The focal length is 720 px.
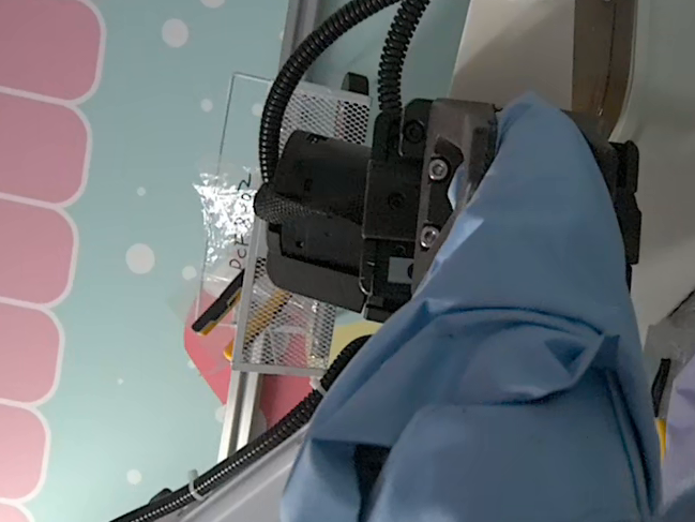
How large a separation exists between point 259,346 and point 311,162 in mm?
404

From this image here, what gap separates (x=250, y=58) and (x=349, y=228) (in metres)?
0.54

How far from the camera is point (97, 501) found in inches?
35.81

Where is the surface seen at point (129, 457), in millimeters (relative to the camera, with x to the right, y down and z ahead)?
(-232, 206, 898)

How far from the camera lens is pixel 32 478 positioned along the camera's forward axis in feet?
3.01

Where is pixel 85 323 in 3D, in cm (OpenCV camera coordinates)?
(-27.5, 6.3, 88.9)

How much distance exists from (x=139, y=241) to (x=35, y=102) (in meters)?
0.17

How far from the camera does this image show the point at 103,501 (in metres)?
0.91

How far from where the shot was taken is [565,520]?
8.9 centimetres

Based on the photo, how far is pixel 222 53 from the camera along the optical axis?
0.83 meters

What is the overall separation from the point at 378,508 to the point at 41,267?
84.8 centimetres

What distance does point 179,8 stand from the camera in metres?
0.83

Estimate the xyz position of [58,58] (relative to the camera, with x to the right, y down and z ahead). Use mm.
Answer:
(-294, -202, 862)

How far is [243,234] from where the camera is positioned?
76.4cm

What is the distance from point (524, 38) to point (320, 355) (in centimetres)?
51.0

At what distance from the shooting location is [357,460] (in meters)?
0.12

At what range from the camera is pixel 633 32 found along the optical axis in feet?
1.30

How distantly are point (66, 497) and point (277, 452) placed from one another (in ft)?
1.94
